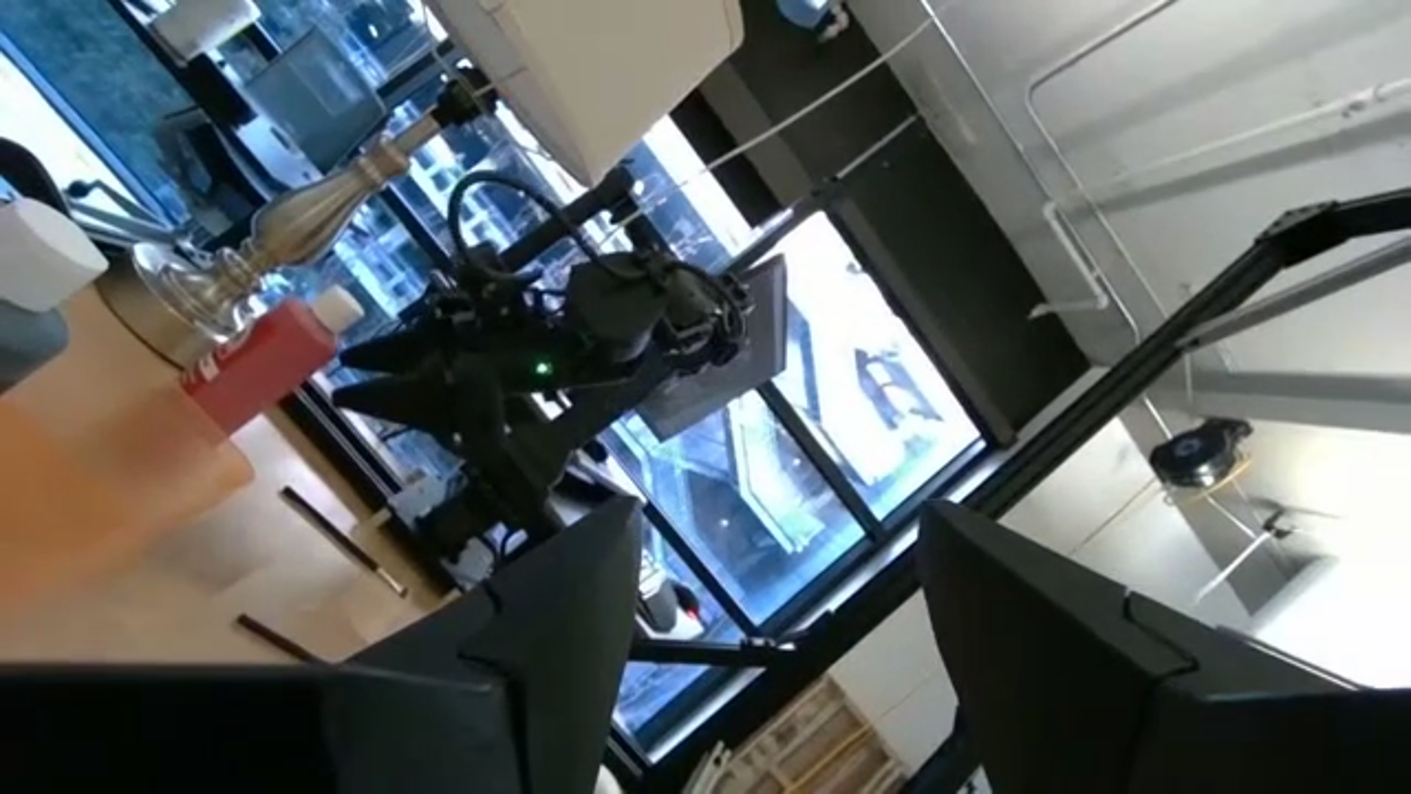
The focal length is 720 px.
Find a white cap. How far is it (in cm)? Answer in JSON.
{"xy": [51, 256], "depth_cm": 20.8}
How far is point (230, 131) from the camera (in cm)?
172.0
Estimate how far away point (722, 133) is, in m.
3.59
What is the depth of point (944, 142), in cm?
366.8
